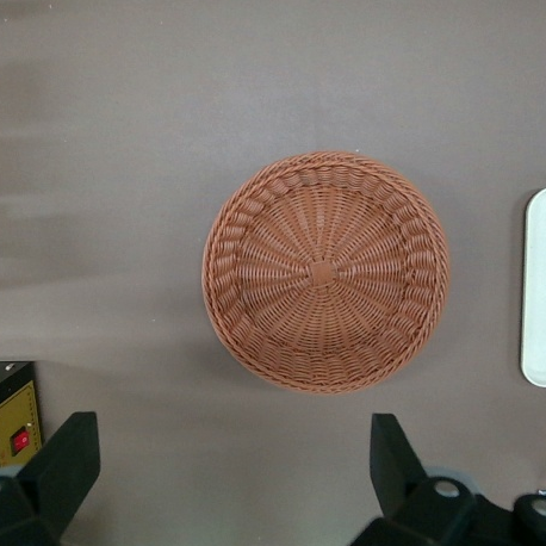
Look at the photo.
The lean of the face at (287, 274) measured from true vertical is 90 deg.
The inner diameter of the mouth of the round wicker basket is 27.6 cm.
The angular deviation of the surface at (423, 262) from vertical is 33 deg.
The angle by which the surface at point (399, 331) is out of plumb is 44 deg.
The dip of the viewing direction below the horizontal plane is 80 deg.
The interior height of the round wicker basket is 4.7 cm.
